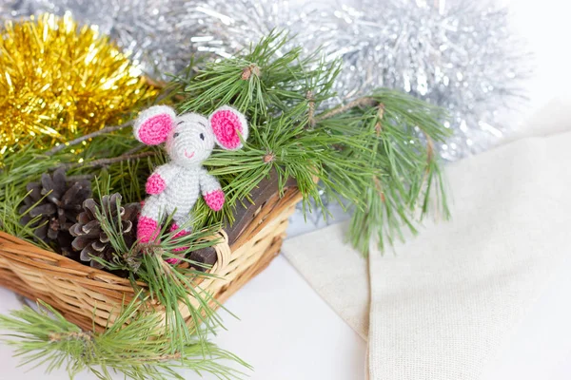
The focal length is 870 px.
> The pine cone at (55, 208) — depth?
59cm
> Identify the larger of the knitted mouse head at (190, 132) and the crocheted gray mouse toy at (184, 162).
The crocheted gray mouse toy
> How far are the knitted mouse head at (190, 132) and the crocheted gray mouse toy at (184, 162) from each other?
2cm
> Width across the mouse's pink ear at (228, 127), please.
3cm
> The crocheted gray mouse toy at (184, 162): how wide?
7cm
